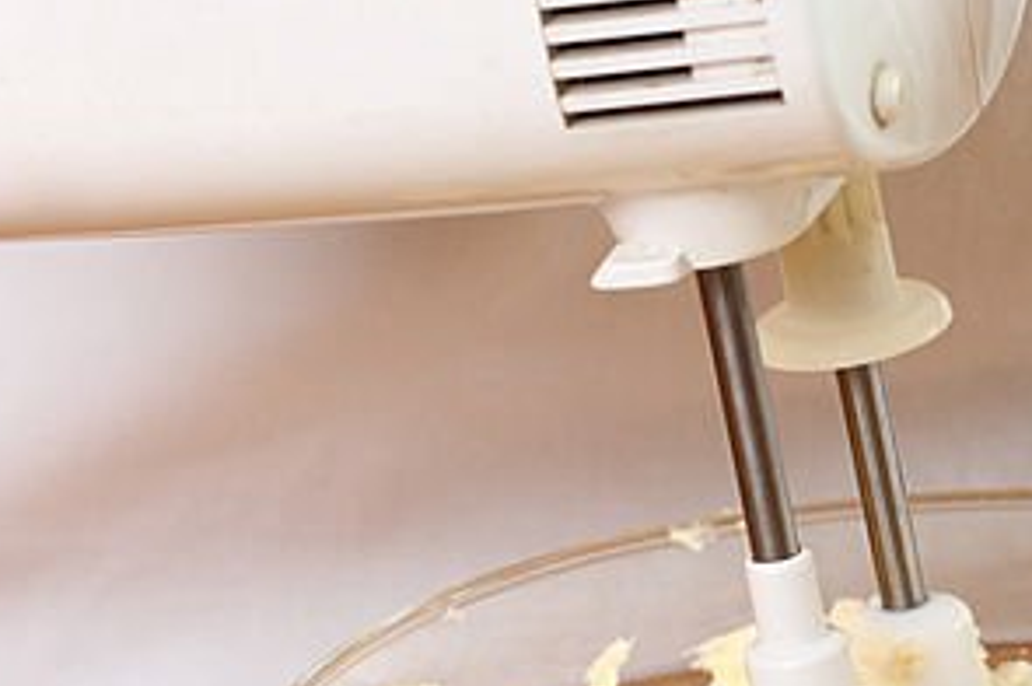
<question>Camera-to-mixer vent slot located at 652,19 range? [mm]</question>
<answer>Approx. 636 millimeters</answer>
<question>Camera-to-surface at 15,334 range? [mm]</question>
<answer>Approx. 935 millimeters</answer>
<question>Camera-to-surface at 33,439 range? [mm]</question>
<answer>Approx. 945 millimeters</answer>
<question>Camera-to-surface at 519,453 range? [mm]</question>
<answer>Approx. 942 millimeters</answer>
<question>Camera-to-surface at 124,502 range? [mm]</question>
<answer>Approx. 953 millimeters</answer>
